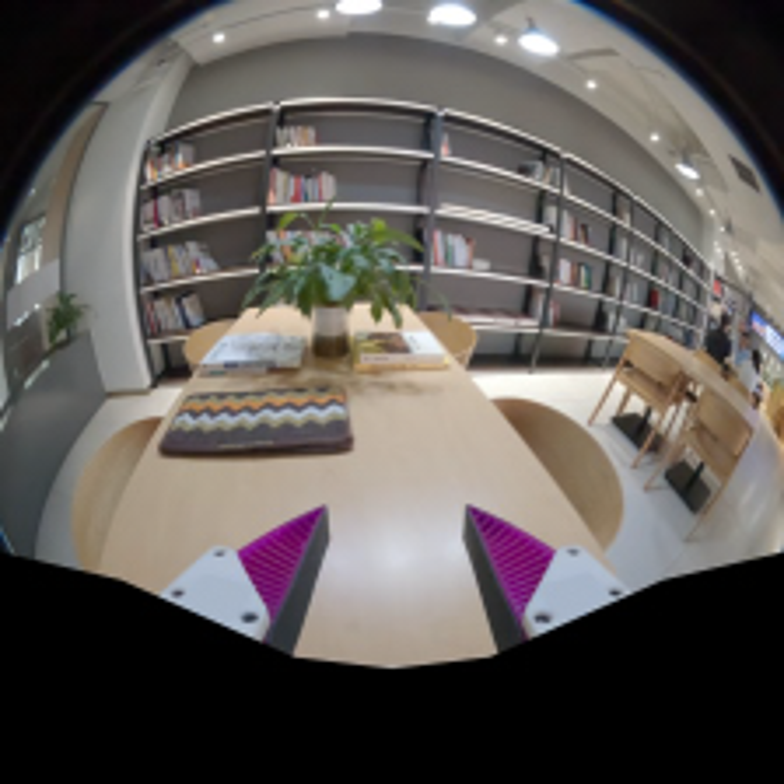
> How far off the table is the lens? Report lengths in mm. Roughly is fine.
321 millimeters
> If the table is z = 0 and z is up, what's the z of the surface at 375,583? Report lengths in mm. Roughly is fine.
0 millimeters
